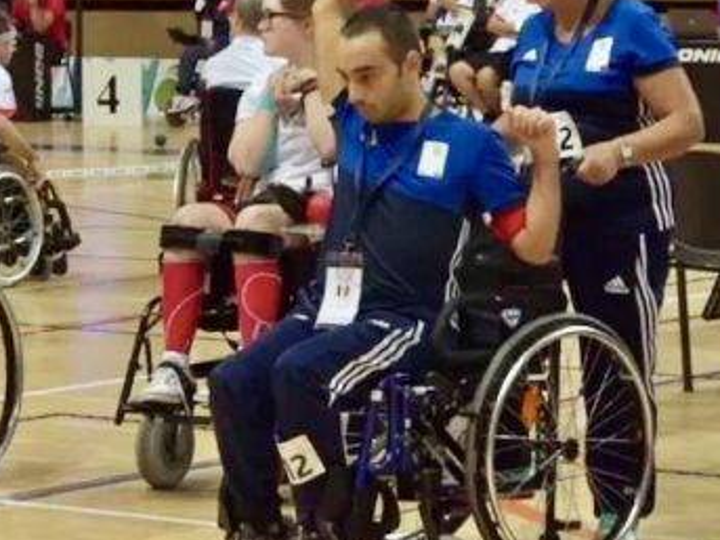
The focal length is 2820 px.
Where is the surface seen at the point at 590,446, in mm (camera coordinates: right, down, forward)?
(432, 330, 5295)

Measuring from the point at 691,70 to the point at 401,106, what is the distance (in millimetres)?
10913

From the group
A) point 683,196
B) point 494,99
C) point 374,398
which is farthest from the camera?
point 683,196

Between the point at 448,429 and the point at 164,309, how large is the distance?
4.84 feet

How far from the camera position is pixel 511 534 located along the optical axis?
5.00 m

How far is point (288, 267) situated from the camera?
6.12 m

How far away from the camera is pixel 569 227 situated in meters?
5.39

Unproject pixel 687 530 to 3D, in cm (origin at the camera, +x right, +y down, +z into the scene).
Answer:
(67, 53, 577)

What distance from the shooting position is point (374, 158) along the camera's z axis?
507 cm

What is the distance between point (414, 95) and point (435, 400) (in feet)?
1.83

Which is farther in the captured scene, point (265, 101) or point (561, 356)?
point (265, 101)

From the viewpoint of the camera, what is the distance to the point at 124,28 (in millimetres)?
23976

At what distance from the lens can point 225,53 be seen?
7.95 meters

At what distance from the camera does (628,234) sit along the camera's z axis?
537 centimetres

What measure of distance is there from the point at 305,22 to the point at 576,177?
0.99 m

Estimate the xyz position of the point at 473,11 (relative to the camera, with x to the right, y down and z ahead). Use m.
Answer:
(0.41, -0.94, 10.32)

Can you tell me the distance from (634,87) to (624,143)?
18cm

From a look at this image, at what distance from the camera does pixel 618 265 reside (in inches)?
212

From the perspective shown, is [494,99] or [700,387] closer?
[494,99]

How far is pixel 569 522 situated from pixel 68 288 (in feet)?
17.7

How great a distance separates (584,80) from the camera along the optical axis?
539 centimetres

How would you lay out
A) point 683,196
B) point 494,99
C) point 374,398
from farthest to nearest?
point 683,196, point 494,99, point 374,398

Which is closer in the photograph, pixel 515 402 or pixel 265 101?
pixel 515 402
